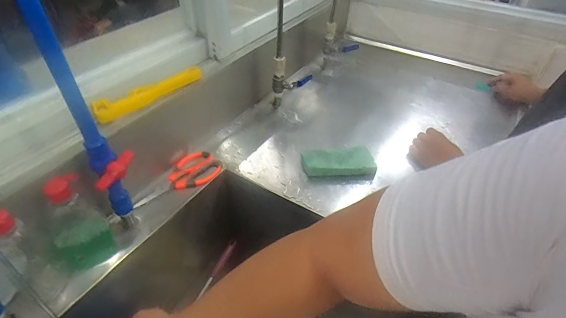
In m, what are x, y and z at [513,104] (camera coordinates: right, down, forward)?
(0.612, -0.146, 0.910)

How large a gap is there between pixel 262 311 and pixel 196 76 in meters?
0.470

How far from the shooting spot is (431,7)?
3.436 ft

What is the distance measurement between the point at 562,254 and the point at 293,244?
0.686ft

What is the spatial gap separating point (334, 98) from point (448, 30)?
41.3 centimetres

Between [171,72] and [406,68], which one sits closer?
[171,72]

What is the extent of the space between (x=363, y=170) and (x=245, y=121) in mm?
302

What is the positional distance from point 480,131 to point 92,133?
0.745 metres

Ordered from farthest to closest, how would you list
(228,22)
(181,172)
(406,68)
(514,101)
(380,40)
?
(380,40) → (406,68) → (514,101) → (228,22) → (181,172)

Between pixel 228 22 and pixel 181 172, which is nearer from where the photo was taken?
pixel 181 172

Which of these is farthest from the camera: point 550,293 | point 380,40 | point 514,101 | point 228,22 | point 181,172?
point 380,40

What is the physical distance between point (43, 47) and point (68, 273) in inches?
12.76

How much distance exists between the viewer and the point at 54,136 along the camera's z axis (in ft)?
1.732

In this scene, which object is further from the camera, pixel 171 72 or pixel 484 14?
pixel 484 14

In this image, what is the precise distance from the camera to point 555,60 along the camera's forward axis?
2.935 ft

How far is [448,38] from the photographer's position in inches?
41.74

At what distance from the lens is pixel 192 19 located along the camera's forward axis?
757mm

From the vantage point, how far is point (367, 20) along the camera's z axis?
1148 millimetres

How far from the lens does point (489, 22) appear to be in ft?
3.187

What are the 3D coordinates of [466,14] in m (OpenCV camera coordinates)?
(0.538, -0.425, 1.004)

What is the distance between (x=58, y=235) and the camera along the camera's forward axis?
1.577ft

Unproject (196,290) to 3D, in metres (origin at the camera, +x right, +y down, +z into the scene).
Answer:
(-0.219, 0.333, 0.865)

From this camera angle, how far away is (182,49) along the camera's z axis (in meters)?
0.745
